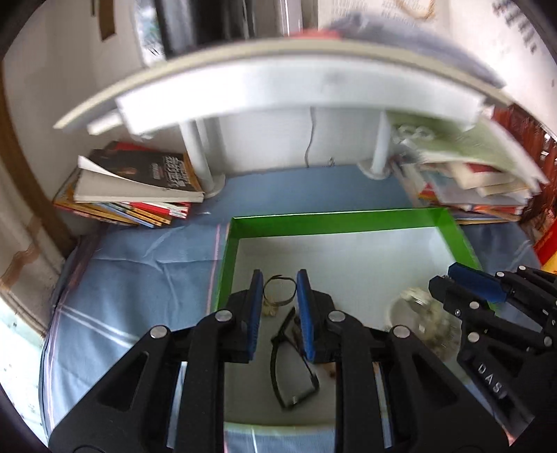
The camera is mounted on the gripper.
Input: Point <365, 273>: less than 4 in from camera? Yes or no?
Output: no
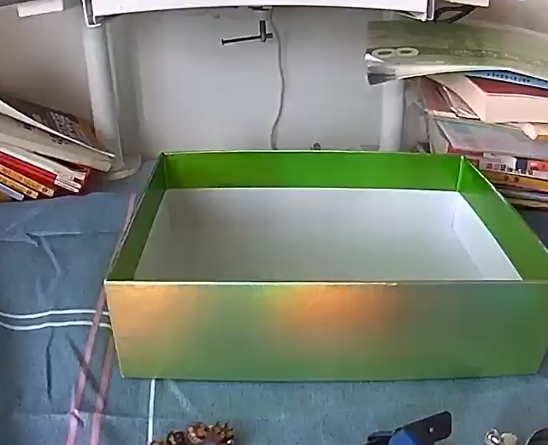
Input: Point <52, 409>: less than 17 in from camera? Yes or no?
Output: yes
